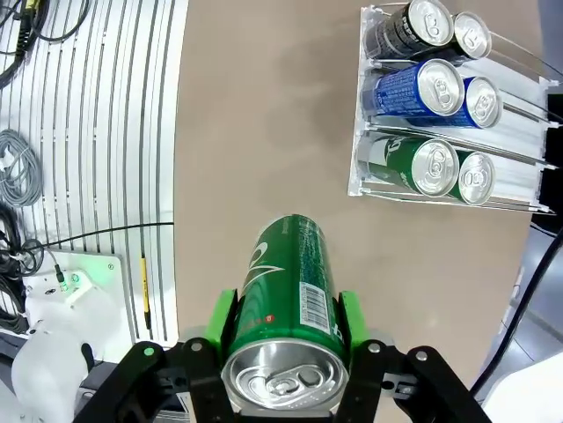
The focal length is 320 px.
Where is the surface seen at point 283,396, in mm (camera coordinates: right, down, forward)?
(1, 65, 104)

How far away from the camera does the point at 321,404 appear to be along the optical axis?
0.106m

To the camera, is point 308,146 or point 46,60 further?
point 46,60

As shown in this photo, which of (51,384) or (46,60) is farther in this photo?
(46,60)

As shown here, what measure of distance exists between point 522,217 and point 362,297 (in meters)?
0.330

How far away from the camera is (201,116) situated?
13.94 inches

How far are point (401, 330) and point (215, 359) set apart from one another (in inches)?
17.73

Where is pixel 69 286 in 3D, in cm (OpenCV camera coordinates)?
(-38.4, 12.2, 47.8)

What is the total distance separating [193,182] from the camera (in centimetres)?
37.3

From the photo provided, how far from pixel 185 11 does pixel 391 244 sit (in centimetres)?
48.4

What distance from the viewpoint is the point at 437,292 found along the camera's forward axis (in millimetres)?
457

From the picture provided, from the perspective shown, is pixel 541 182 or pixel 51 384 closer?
pixel 51 384

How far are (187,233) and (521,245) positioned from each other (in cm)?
56.4

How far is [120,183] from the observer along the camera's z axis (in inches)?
19.19

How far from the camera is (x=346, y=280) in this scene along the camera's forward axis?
1.415 ft

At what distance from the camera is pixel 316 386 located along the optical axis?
10.3 cm

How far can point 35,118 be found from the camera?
43.5cm

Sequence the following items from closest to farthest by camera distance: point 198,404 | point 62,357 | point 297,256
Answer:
1. point 198,404
2. point 297,256
3. point 62,357

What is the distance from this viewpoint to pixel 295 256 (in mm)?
151

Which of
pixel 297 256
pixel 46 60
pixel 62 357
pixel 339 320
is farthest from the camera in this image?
pixel 46 60

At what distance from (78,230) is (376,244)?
505mm

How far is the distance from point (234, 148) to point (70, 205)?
1.141 ft

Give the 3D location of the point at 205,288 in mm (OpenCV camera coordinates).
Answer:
(-100, 92, 411)
